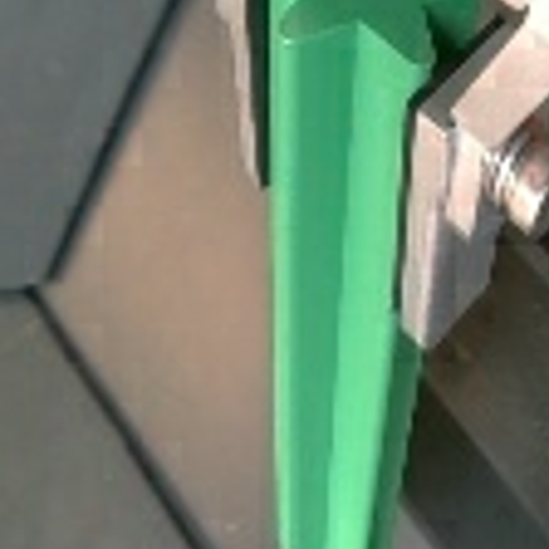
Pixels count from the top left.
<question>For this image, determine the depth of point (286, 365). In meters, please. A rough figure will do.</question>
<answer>Roughly 0.16 meters from the viewpoint.</answer>
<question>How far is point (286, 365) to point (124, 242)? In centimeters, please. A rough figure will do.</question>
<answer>About 30 centimeters, straight-line.</answer>
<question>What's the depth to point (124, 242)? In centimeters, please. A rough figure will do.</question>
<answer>I'd say 44 centimeters.</answer>
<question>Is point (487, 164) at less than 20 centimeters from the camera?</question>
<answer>yes</answer>
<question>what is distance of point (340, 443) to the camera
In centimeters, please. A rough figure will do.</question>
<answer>It's 18 centimeters away.</answer>
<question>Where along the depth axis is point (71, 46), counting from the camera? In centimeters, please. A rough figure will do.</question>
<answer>42 centimeters from the camera.</answer>
